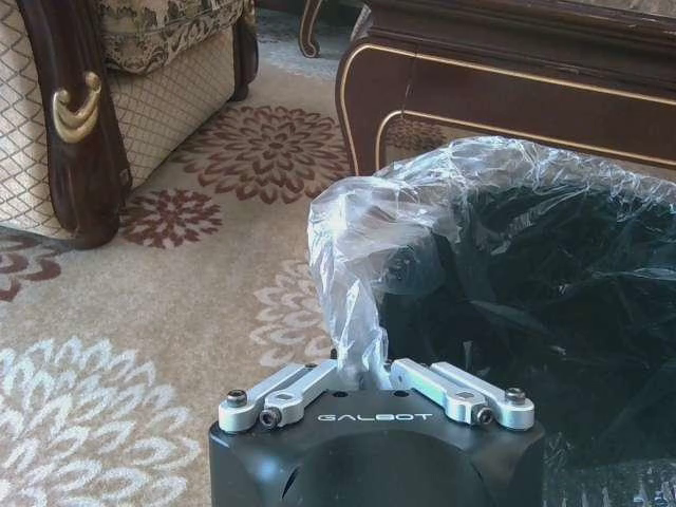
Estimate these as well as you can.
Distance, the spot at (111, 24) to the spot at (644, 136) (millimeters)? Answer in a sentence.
A straight line from the spot at (111, 24) to the spot at (644, 136) would be 902 millimeters long.
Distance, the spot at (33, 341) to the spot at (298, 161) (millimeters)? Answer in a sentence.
A straight line from the spot at (33, 341) to the spot at (298, 161) would be 760 millimeters long.
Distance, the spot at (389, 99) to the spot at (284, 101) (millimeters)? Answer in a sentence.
A straight line from the spot at (389, 99) to the spot at (284, 101) would be 871 millimeters long.
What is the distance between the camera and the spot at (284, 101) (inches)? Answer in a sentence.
The distance between the lens and the spot at (284, 101) is 58.2 inches.
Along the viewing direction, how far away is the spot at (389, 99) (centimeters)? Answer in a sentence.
Seen from the camera, the spot at (389, 99) lies at a depth of 70.5 centimeters.
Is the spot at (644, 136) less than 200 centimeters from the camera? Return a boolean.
True
